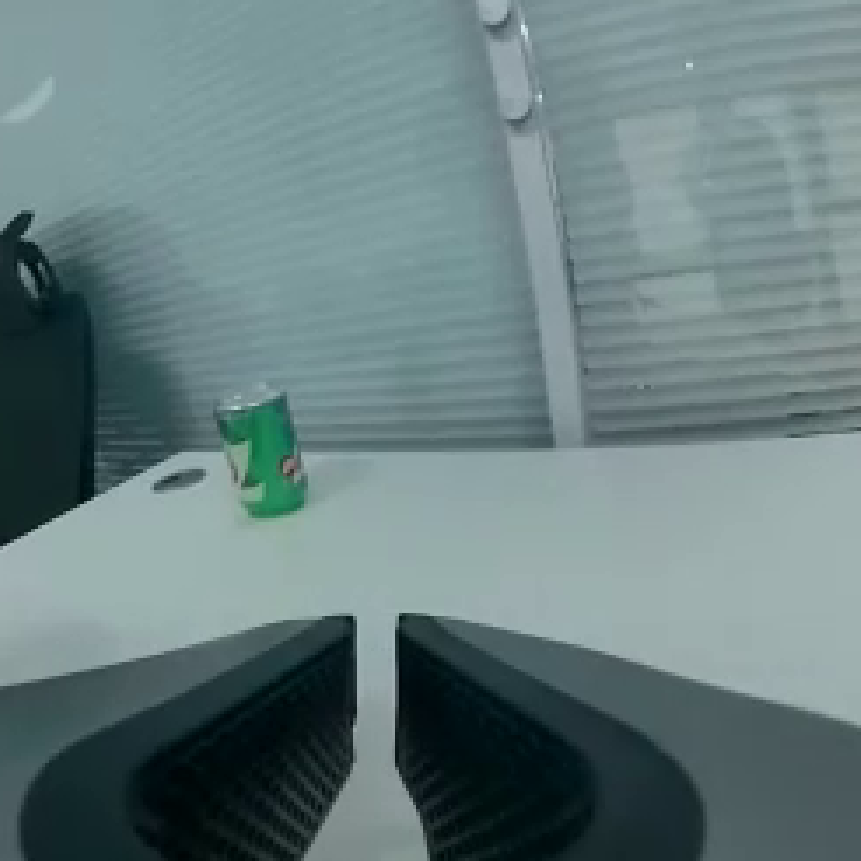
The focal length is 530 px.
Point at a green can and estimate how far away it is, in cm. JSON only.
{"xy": [253, 425], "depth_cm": 43.2}
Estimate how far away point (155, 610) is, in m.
0.34
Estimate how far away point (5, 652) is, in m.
0.29
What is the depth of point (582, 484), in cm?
40.6
